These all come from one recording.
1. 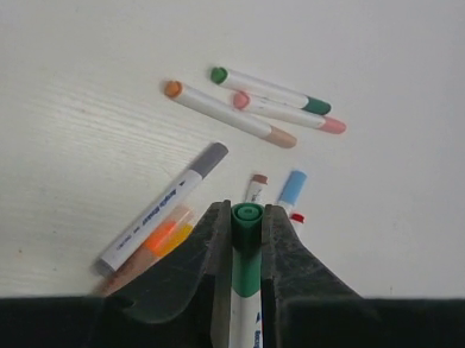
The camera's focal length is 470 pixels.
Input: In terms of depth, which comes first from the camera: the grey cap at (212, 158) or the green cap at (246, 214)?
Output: That's the green cap.
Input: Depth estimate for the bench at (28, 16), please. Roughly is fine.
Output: About 27 centimeters.
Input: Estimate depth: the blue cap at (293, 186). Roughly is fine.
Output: About 39 centimeters.
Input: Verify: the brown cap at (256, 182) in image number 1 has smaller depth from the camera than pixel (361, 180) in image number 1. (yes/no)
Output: yes
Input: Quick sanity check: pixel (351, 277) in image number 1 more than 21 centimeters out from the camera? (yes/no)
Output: yes
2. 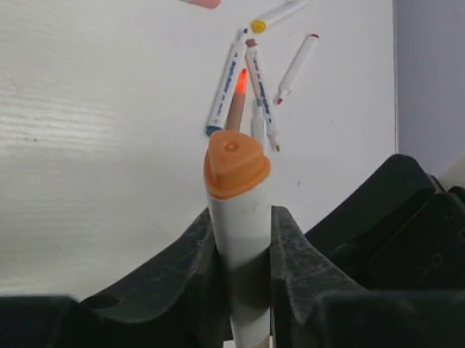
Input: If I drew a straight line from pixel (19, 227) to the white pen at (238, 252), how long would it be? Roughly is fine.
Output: Somewhere around 21 centimeters.
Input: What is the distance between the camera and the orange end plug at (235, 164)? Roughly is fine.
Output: It's 10 centimeters away.
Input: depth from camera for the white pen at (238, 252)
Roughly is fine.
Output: Estimated at 11 centimeters.
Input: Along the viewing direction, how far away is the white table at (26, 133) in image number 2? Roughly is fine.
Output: Roughly 28 centimeters.
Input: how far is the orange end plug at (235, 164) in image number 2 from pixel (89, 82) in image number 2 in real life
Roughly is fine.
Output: I get 24 centimeters.
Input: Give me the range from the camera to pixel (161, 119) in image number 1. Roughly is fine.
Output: 32 centimeters.
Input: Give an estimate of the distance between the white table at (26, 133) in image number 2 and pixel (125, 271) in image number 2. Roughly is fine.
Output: Just about 12 centimeters.
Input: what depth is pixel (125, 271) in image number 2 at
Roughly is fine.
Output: Close to 33 centimeters.
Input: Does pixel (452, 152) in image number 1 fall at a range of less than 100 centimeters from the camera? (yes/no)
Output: yes
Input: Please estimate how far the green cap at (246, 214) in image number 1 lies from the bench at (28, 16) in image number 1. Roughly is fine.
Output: It comes to 20 centimeters.
